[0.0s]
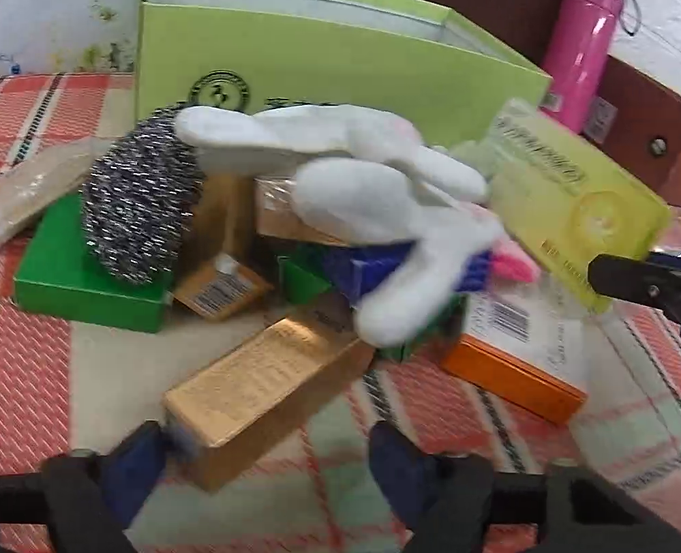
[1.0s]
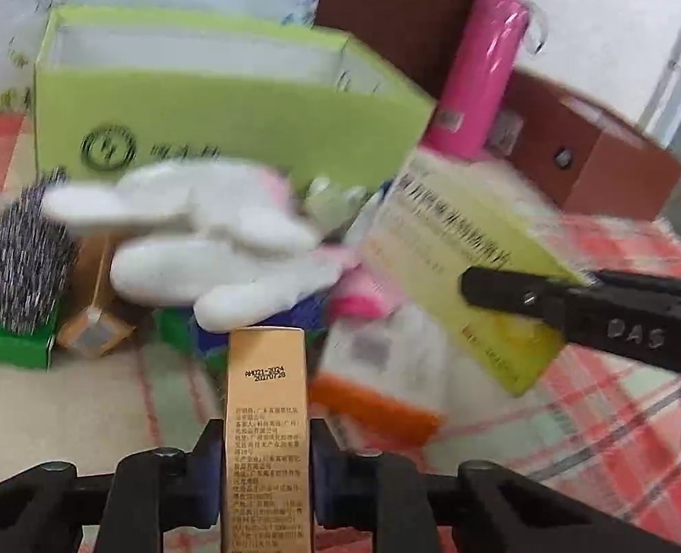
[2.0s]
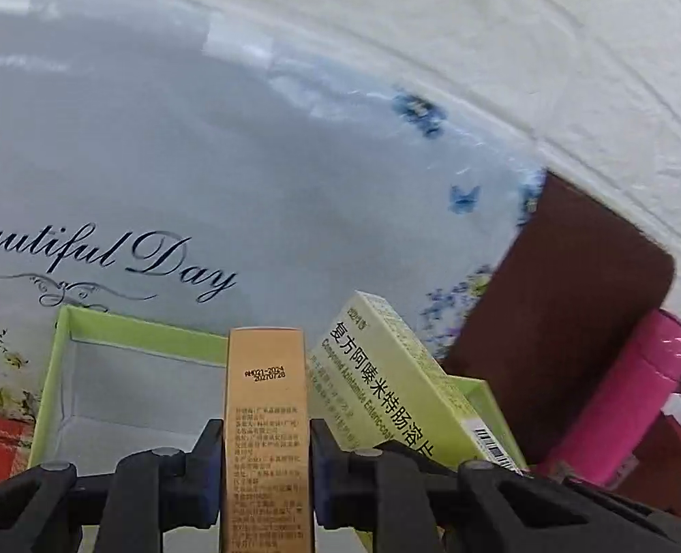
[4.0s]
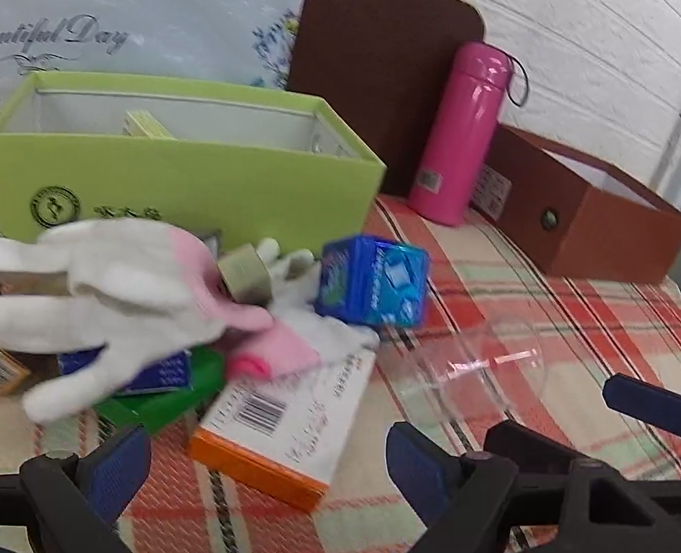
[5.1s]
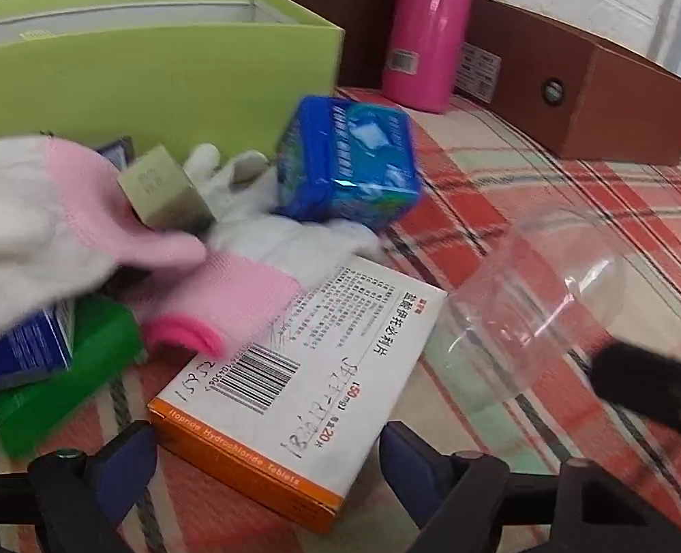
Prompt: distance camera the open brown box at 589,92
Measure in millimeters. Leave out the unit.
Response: 381

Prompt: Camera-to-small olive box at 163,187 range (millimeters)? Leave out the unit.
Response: 178

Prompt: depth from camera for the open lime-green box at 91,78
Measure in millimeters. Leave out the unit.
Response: 219

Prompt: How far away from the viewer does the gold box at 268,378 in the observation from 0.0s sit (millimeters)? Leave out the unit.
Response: 142

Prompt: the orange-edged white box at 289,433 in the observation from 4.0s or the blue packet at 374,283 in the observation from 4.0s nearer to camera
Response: orange-edged white box

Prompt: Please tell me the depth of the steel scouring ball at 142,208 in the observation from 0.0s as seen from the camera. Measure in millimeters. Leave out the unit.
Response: 166

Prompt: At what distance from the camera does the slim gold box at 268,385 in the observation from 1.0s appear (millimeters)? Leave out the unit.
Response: 139

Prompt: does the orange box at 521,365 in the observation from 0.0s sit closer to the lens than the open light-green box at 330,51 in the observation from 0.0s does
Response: yes

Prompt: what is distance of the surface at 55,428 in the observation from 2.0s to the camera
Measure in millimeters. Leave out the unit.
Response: 210

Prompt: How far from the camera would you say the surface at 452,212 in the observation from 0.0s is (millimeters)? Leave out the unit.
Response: 181

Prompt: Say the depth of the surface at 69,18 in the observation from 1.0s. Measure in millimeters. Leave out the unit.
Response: 342

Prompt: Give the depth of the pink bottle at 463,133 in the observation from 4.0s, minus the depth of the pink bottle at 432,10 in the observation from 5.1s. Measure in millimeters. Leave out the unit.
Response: 115

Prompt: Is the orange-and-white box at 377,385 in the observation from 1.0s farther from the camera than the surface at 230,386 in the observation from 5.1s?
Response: yes

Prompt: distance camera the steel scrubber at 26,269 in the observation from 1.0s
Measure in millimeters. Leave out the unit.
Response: 182

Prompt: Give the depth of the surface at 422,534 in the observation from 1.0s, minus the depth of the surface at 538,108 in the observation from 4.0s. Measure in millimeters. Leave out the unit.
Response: -558

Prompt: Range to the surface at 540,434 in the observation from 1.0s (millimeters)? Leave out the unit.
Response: 281

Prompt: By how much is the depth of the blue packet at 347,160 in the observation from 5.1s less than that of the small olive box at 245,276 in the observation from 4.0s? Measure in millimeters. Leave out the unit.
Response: 50

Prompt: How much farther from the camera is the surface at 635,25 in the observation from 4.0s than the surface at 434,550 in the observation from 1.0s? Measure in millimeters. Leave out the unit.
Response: 532

